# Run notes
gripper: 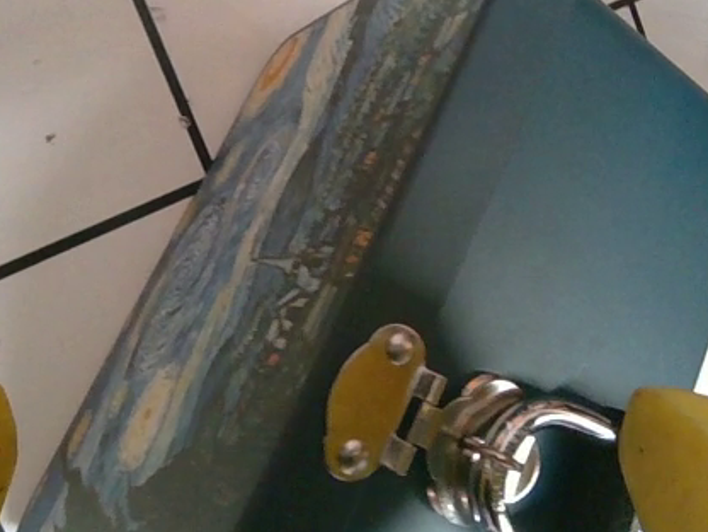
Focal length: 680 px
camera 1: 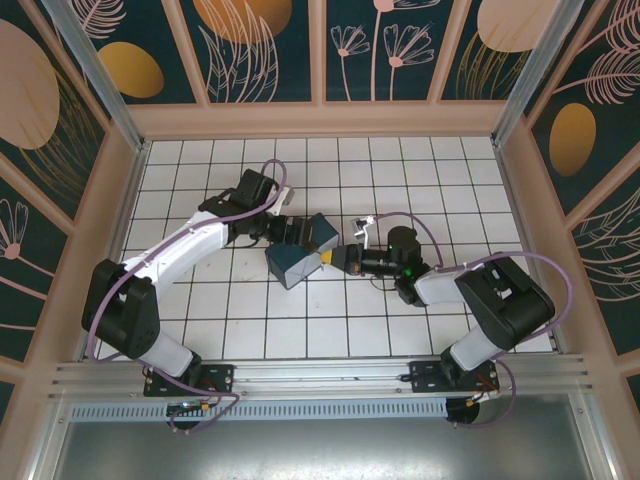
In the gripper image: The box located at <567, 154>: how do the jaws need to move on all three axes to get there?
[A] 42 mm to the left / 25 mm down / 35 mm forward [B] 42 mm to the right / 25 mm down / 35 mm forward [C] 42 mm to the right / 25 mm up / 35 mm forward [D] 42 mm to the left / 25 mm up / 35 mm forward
[C] 42 mm to the right / 25 mm up / 35 mm forward
